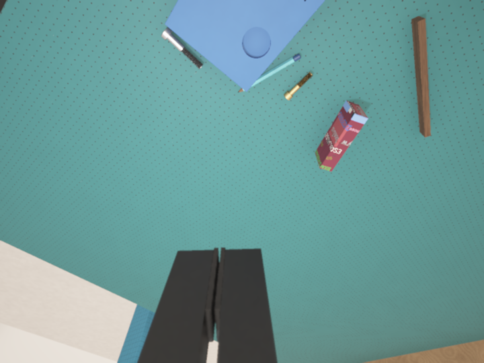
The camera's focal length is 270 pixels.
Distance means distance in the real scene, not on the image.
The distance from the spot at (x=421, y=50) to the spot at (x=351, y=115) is 11.2 centimetres.
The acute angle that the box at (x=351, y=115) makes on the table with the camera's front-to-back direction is 15°.
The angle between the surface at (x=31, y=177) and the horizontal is 0°.
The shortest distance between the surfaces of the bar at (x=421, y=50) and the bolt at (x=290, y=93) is 13.1 centimetres.
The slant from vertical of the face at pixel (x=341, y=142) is 89°.
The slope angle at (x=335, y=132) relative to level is 90°.
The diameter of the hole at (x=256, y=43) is 3.6 centimetres.
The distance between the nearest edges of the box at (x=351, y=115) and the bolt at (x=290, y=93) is 6.9 centimetres.
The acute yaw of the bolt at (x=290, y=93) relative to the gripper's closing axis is 47°.
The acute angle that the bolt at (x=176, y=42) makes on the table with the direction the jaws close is 46°.
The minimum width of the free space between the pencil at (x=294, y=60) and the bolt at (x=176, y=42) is 6.3 centimetres.
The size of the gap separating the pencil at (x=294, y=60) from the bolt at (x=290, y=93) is 2.2 centimetres.
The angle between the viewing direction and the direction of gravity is 40°.
